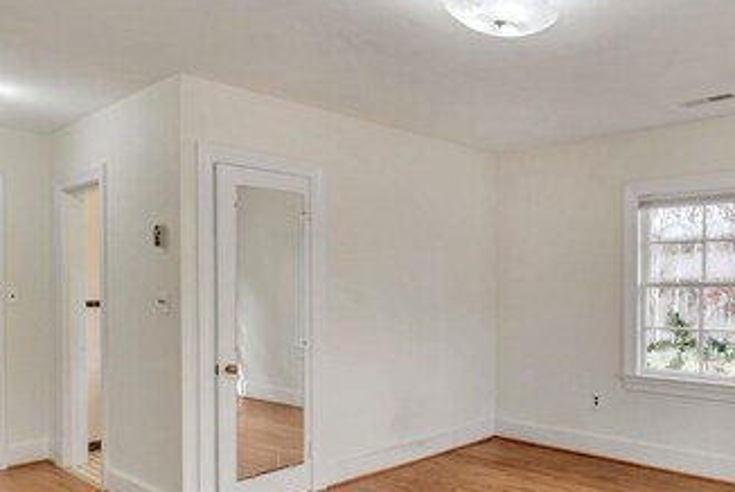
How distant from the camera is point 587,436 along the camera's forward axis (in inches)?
200

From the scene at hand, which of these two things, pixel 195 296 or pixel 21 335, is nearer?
pixel 195 296

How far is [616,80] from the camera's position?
3.70 m

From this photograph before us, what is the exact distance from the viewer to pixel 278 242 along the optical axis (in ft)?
14.7

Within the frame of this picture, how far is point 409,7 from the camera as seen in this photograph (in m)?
2.94

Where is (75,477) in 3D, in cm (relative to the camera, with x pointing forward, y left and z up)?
(519, 207, -173)

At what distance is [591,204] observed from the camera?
518cm

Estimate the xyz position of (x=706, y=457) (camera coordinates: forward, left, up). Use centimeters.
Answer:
(423, -247, -155)

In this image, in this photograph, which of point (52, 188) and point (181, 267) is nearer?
point (181, 267)

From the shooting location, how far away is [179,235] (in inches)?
160

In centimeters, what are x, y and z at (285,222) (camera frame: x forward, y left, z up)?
(452, 50, 14)

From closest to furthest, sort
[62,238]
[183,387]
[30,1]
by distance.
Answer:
[30,1] < [183,387] < [62,238]

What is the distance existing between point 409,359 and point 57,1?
3251 millimetres

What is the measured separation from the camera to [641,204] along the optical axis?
4839mm

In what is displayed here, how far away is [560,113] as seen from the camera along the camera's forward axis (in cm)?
452

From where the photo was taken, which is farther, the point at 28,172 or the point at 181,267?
the point at 28,172

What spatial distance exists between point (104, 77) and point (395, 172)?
201cm

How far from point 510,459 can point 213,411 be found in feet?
7.92

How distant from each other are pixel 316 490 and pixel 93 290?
275cm

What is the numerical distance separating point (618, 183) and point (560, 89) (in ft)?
4.60

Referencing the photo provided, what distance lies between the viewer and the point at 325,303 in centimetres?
467

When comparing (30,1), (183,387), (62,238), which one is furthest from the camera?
(62,238)

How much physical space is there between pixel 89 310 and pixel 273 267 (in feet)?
6.99
